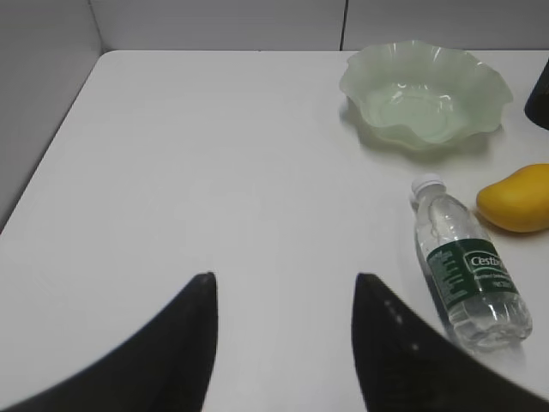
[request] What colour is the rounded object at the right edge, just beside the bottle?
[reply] It is yellow-orange.
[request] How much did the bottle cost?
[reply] Can't tell from the photo.
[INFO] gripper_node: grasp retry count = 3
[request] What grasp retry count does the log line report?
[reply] 3 retries
[request] depth of the ruffled pale green translucent dish near [420, 90]
Tell me briefly.
[reply] It's 61.0 centimeters away.
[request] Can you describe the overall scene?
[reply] A few items sit toward the right side of a mostly empty white surface, including a wavy-edged bowl, a clear bottle lying on its side and a rounded fruit-like object. Two dark, blurry gripper fingers reach in from the bottom of the view.
